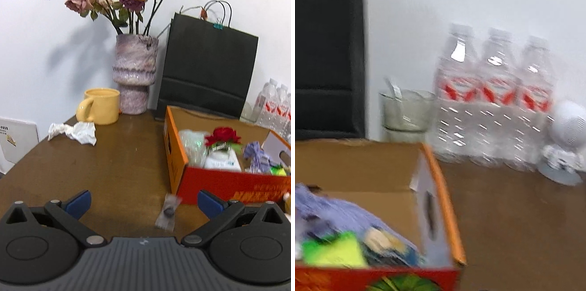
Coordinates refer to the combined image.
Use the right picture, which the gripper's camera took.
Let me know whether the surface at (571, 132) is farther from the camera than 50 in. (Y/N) N.
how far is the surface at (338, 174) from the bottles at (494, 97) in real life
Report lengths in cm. 26 cm.
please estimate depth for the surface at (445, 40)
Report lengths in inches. 21 in.
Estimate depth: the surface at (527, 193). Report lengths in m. 0.48 m.
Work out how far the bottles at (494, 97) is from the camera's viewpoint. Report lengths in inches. 20 in.
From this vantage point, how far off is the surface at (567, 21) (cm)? 51 cm.
